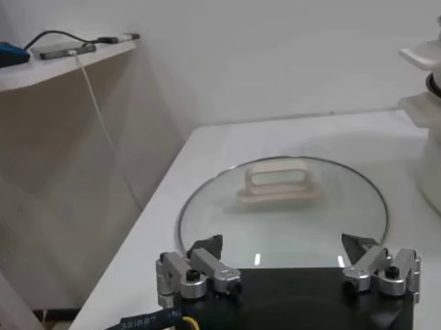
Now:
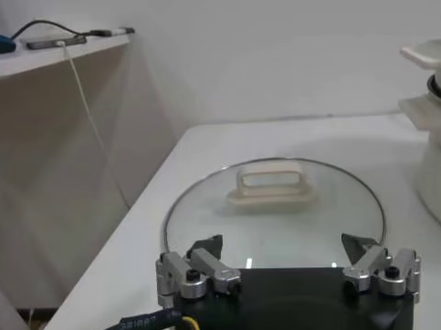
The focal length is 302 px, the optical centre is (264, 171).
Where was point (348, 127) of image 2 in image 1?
[350, 124]
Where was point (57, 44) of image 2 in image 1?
[68, 53]
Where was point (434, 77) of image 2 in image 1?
[432, 76]
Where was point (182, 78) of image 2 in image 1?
[187, 81]
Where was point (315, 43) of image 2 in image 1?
[316, 43]
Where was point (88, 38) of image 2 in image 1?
[97, 46]
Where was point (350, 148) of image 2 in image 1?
[353, 145]
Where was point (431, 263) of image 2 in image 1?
[432, 257]
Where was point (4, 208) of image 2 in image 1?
[17, 212]
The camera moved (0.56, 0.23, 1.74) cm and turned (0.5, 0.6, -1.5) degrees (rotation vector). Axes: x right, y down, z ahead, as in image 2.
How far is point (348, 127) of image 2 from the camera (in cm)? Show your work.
Match in image 1: (350, 124)
Lens distortion: small
With the camera's turn undone = (350, 124) rotated by (-0.5, -0.6, 1.5) degrees = (348, 129)
Parallax in y = 129 - 127 = 2 px, too small to triangulate
Depth ≈ 62.9 cm
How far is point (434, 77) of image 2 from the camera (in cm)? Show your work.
Match in image 1: (432, 76)
Lens distortion: small
With the camera's turn undone = (432, 76) rotated by (-0.5, -0.6, 1.5) degrees = (430, 84)
Parallax in y = 84 - 77 = 7 px, too small to triangulate
Depth ≈ 35.2 cm
